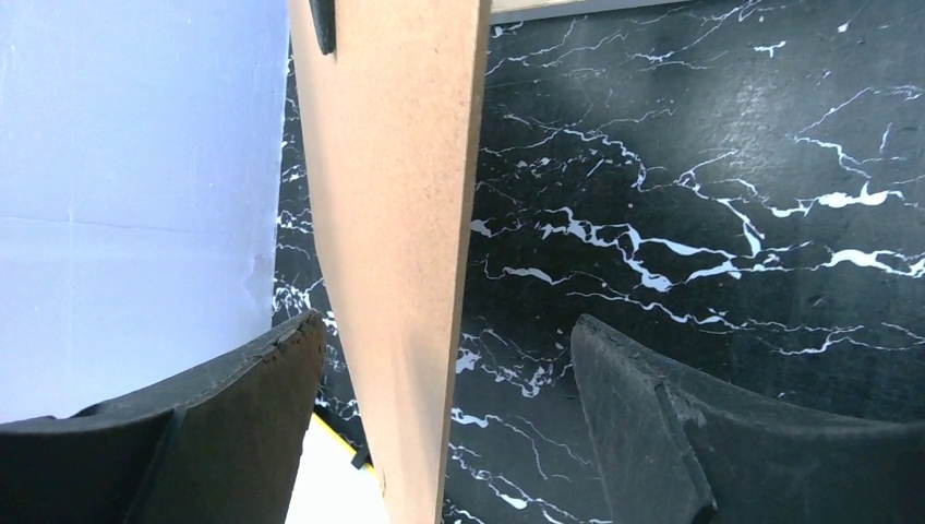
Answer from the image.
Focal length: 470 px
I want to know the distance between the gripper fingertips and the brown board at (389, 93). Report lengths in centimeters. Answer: 7.3 cm
